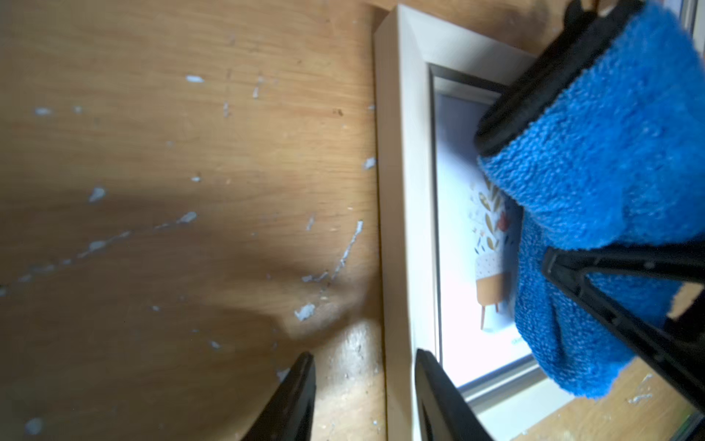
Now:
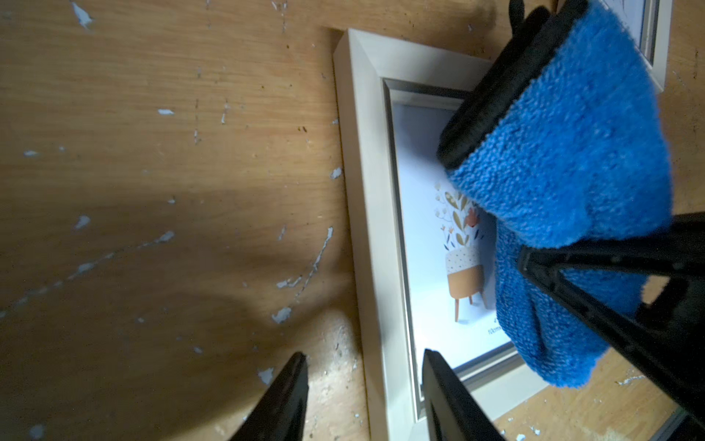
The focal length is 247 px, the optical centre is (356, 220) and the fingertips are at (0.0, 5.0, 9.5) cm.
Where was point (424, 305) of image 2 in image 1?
[453, 310]
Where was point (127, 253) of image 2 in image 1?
[145, 232]
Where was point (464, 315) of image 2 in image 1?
[489, 323]
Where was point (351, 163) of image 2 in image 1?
[387, 153]
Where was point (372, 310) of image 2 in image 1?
[401, 311]
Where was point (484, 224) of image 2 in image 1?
[513, 229]
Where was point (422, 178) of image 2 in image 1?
[457, 176]
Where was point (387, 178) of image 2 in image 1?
[426, 170]
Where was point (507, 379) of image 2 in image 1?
[530, 393]
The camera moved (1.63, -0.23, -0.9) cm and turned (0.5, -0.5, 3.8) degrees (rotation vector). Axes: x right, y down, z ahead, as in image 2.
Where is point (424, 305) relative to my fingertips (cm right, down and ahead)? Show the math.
In image 1: (453, 310)
Lens distortion: small
Without the rotation = (453, 310) rotated by (-0.5, 0.5, -3.8) degrees = (462, 306)
Shift in x = 462 − 424 = 38 px
Pixels from centre = 462 − 356 = 106 px
Depth = (focal length × move right − pixels from centre × move ahead) / shift = (247 × 1.63 − 106 × (-0.9)) / 38 = (402.61 − (-95.4)) / 38 = 498.01 / 38 = 13.1 cm
Right of the camera ≈ 3.6 cm
Down from the camera ≈ 4.3 cm
From the fingertips = (right, down, depth) − fingertips = (3.6, 4.3, 13.1) − (0.0, 5.0, 9.5) = (3.6, -0.7, 3.6) cm
Between the fingers? no
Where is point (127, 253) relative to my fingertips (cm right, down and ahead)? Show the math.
In image 1: (145, 232)
Lens distortion: small
Without the rotation = (145, 232) rotated by (-0.5, 0.5, -3.8) degrees = (150, 248)
Shift in x = 150 − 127 = 23 px
Pixels from centre = 150 − 356 = -206 px
Depth = (focal length × move right − pixels from centre × move ahead) / shift = (247 × 1.63 − (-206) × (-0.9)) / 23 = (402.61 − 185.4) / 23 = 217.21 / 23 = 9.4 cm
Right of the camera = (x − centre x) × depth / focal length = (127 − 356) × 9.4 / 247 = -8.7 cm
Down from the camera = (y − centre y) × depth / focal length = (253 − 220) × 9.4 / 247 = 1.3 cm
From the fingertips = (right, down, depth) − fingertips = (-8.7, 1.3, 9.4) − (0.0, 5.0, 9.5) = (-8.7, -3.7, -0.1) cm
Between the fingers? no
